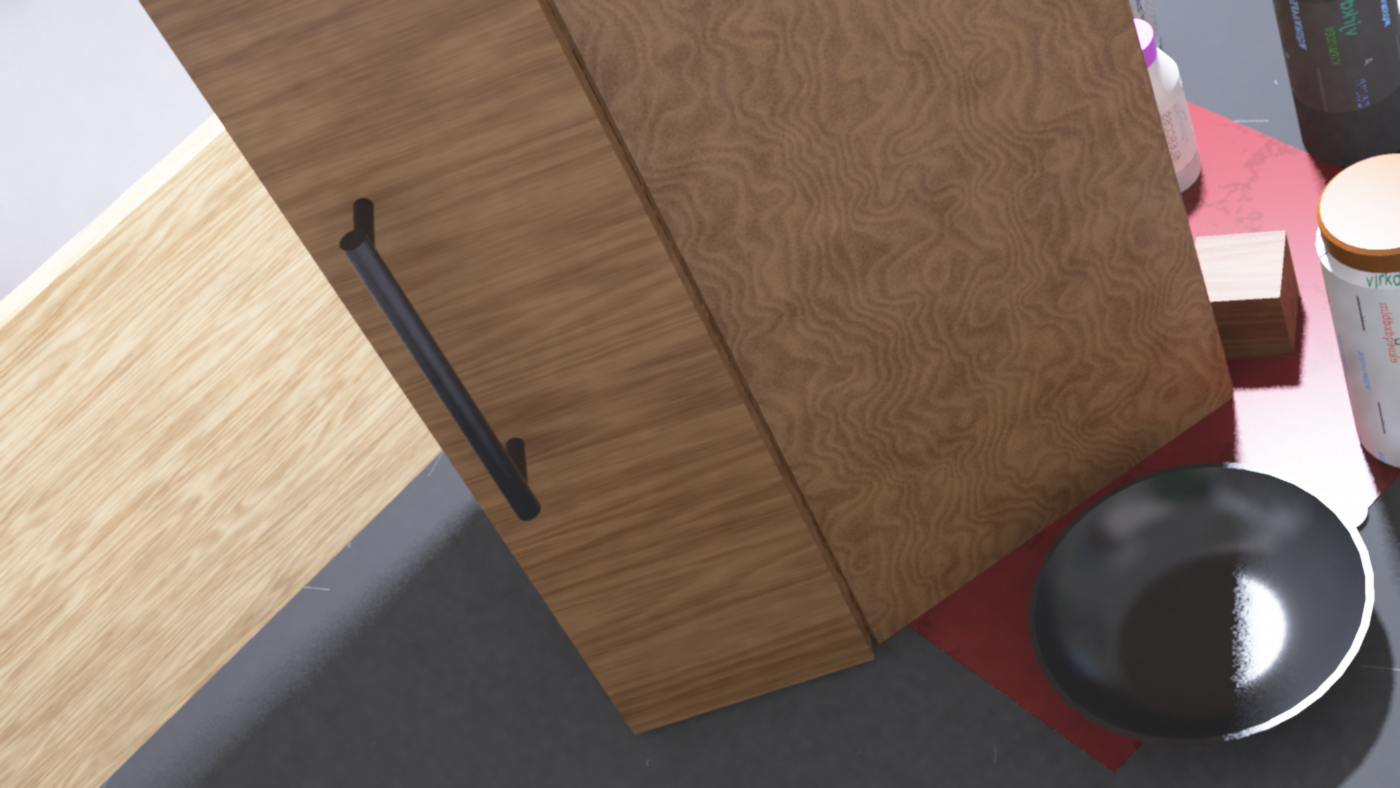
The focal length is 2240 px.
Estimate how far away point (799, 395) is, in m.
0.975
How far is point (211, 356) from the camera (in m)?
1.421
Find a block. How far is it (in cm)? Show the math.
Position in the image: (1251, 292)
Edge pixels: (1239, 234), (1266, 356)
Apparent size = sqrt((1266 - 1239)**2 + (356 - 234)**2) = 125 px
True size ~ 6.3 cm
Depth = focal length * true size / apparent size = 2240 * 6.3 / 125 = 112.9 cm
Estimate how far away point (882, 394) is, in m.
0.999
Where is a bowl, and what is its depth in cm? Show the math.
Position in the image: (1200, 603)
Edge pixels: (1029, 604), (1372, 604)
Apparent size = 1372 - 1029 = 343 px
True size ~ 15.3 cm
Depth = focal length * true size / apparent size = 2240 * 15.3 / 343 = 99.9 cm
